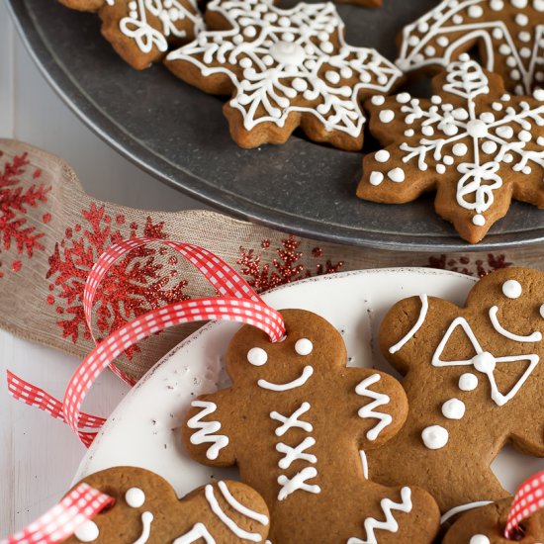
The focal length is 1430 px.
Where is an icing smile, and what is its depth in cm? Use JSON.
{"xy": [289, 384], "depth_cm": 49.5}
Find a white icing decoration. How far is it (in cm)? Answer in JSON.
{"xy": [373, 406], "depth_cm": 48.9}
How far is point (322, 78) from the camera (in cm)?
57.0
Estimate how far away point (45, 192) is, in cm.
58.3
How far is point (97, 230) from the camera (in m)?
0.566
